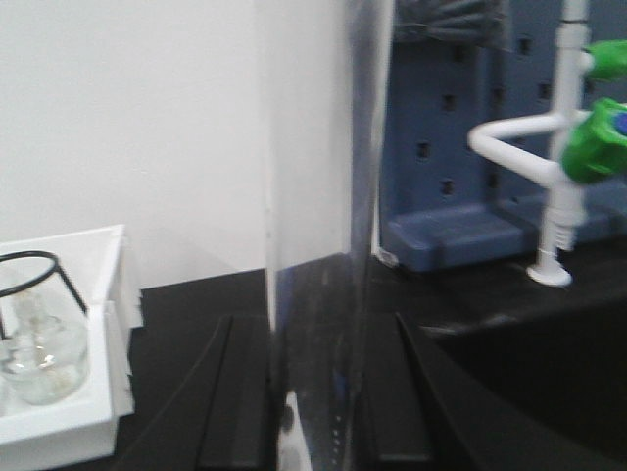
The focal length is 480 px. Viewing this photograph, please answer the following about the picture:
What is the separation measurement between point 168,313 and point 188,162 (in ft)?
0.59

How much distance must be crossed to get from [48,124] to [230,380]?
549mm

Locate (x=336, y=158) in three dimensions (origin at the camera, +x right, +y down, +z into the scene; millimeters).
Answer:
(4, -11, 83)

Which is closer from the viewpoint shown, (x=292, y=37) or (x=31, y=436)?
(x=292, y=37)

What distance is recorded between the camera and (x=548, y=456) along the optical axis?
62 mm

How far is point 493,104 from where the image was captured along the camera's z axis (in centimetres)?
61.7

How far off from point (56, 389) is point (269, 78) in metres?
0.44

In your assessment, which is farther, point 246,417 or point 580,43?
point 580,43

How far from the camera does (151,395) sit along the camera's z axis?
0.44 m

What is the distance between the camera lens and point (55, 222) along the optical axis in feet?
1.89

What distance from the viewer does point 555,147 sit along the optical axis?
503mm

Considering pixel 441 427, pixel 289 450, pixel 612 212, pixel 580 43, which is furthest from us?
pixel 612 212

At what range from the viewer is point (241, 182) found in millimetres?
610

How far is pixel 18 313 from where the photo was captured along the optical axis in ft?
1.29

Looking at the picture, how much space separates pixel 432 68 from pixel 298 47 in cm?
54.6

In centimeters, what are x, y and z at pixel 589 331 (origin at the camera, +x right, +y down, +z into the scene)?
(29.6, 11.7, 52.5)

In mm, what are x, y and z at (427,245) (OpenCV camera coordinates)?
(137, 28, 581)

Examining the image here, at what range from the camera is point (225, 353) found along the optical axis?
94mm

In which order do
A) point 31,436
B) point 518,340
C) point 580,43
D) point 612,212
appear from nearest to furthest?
point 31,436 → point 580,43 → point 518,340 → point 612,212

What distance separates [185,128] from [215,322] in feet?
0.75

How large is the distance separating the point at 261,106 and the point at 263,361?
520mm

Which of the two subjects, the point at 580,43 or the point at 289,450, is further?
the point at 580,43

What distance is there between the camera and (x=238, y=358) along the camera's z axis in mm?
93
